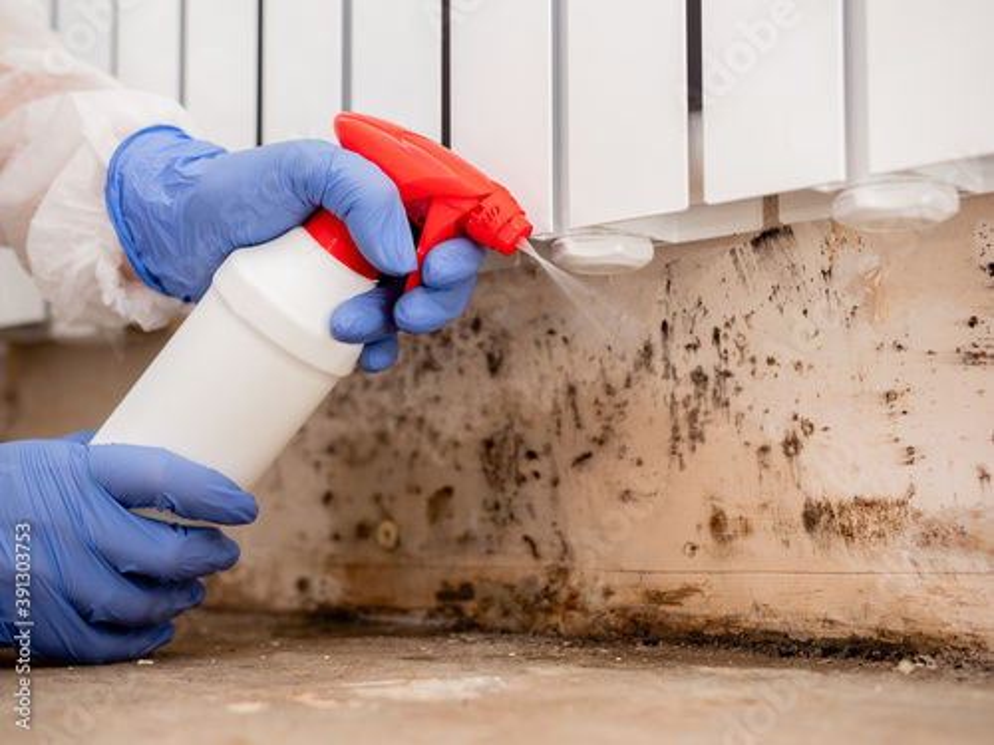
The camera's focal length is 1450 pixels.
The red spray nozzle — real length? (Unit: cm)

10.0 centimeters

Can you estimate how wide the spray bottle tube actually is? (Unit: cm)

7.7 centimeters

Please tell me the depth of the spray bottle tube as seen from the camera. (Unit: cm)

66.0 centimeters

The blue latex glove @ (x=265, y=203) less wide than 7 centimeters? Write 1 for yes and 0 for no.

0

